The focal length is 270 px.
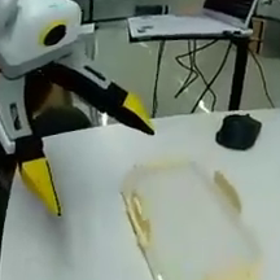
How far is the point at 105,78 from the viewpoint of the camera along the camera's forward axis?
0.278m

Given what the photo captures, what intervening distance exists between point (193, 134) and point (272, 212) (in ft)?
0.643

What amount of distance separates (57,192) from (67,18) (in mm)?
208

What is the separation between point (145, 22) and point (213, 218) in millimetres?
540

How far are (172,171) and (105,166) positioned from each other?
9.3cm

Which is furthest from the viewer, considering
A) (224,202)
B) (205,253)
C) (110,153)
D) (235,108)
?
(235,108)

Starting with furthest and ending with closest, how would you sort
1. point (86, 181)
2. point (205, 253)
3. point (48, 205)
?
1. point (86, 181)
2. point (205, 253)
3. point (48, 205)

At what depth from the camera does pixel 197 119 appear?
0.486m

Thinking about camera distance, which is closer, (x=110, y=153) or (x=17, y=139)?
(x=17, y=139)

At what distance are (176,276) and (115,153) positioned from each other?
0.217m

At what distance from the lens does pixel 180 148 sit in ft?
1.332

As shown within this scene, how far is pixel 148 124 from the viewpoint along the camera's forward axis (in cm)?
27.8

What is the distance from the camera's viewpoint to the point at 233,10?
56.7cm

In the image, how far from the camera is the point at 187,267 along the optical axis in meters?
0.228

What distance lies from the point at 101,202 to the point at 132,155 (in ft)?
0.338

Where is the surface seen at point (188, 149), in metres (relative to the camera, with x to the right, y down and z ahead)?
(0.072, 0.014, 0.400)

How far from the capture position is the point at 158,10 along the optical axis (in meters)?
4.350

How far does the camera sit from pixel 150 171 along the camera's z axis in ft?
1.172

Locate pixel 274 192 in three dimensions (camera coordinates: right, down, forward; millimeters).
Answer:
(167, 65, 309)

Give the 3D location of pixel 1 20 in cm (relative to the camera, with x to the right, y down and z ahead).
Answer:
(-11.9, -10.0, 19.1)

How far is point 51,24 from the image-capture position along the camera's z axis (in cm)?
20.2

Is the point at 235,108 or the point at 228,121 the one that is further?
the point at 235,108
